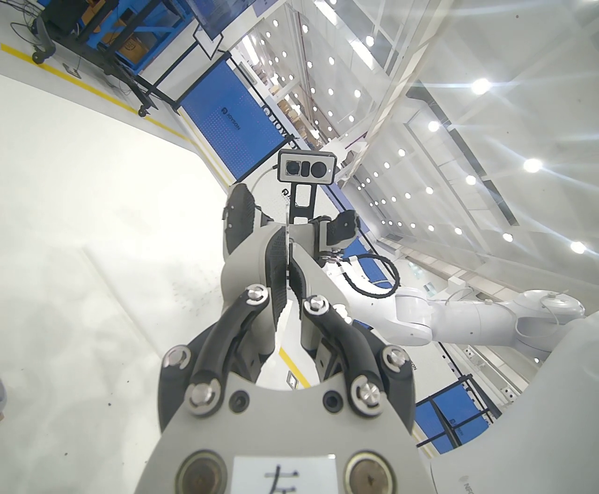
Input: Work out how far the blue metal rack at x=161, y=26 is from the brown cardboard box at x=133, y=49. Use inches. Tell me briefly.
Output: approx 15.8 in
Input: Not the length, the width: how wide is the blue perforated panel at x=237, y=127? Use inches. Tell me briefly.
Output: Something like 36.0 in.
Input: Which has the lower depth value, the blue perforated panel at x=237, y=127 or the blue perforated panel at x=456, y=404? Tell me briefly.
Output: the blue perforated panel at x=456, y=404
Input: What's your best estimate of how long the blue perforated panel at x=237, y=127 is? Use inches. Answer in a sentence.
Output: I'd say 58.5 in.
